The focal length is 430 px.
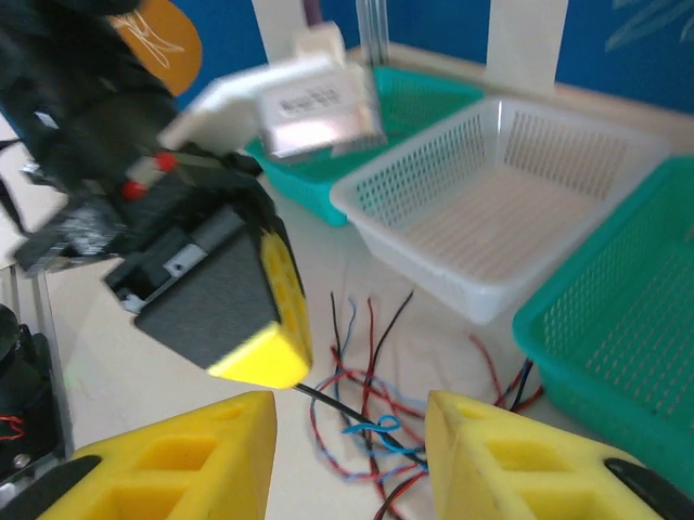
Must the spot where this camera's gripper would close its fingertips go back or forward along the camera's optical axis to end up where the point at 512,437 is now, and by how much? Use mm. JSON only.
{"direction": "back", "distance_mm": 22}

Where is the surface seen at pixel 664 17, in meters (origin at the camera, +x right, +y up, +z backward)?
(0.352, 0.268, -0.467)

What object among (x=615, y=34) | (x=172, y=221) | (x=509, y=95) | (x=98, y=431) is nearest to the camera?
(x=172, y=221)

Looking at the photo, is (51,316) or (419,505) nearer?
(419,505)

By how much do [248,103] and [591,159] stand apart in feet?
1.870

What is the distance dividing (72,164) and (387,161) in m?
0.453

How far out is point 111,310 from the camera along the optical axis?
586 mm

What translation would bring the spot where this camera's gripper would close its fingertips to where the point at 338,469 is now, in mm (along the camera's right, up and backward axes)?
(-7, -156, -289)

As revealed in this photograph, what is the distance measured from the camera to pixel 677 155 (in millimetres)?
521

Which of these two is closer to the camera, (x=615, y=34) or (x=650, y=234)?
(x=650, y=234)

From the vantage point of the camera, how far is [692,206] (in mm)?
474

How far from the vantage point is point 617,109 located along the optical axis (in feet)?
1.814

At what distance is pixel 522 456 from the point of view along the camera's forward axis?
0.073 m

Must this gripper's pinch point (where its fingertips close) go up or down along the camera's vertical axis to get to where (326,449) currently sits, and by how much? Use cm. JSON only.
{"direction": "down", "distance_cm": 14.4}

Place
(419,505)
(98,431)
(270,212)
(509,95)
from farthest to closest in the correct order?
1. (509,95)
2. (98,431)
3. (419,505)
4. (270,212)

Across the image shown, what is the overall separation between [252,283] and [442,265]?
11.08 inches

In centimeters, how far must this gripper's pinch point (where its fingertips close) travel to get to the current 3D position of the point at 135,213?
8.9

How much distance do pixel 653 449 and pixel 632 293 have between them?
0.732ft

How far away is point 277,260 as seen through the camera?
0.174 metres

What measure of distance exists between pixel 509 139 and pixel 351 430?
49.6cm

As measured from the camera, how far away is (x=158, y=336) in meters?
0.159

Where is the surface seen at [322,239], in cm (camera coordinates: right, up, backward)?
(-3.3, 2.9, -62.6)

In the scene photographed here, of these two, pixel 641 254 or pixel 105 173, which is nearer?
pixel 105 173

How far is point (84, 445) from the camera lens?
44.0cm

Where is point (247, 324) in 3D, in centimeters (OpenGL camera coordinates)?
(-3.5, -2.4, -15.6)

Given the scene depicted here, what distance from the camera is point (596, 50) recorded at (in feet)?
1.770

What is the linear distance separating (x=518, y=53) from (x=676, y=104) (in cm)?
22.6
